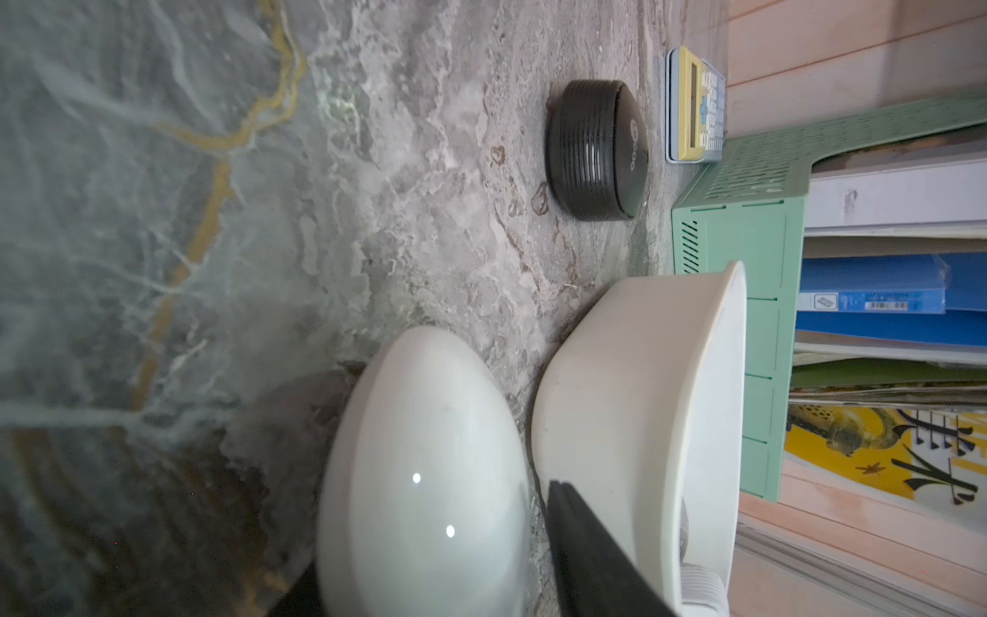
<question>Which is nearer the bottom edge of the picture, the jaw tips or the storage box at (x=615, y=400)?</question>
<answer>The jaw tips</answer>
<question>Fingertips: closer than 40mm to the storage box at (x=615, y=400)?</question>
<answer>No</answer>
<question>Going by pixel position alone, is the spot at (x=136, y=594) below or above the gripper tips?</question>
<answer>Below</answer>
